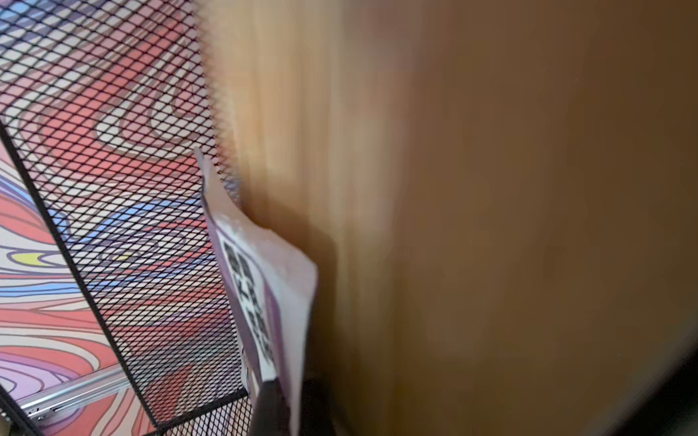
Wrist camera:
Input: how far away is the purple pouch at (265, 283) from the surface at (331, 11)
Reply in plain English.
Output: The Euclidean distance from the surface at (331, 11) to the purple pouch at (265, 283) measures 0.062 meters.
Input: Which one is more distant from the lens: the purple pouch at (265, 283) or the surface at (331, 11)? Reply in plain English.
Output: Between the purple pouch at (265, 283) and the surface at (331, 11), the more distant from the lens is the purple pouch at (265, 283).
Input: Which of these two is further from the camera: the surface at (35, 250), the surface at (321, 6)? Reply in plain English.
Output: Between the surface at (321, 6) and the surface at (35, 250), the one that lies farther from the camera is the surface at (35, 250).
Input: The surface at (51, 293) or the surface at (98, 342), farther from camera? Reply in plain English.
Output: Given the surface at (51, 293) and the surface at (98, 342), the farther one from the lens is the surface at (98, 342).
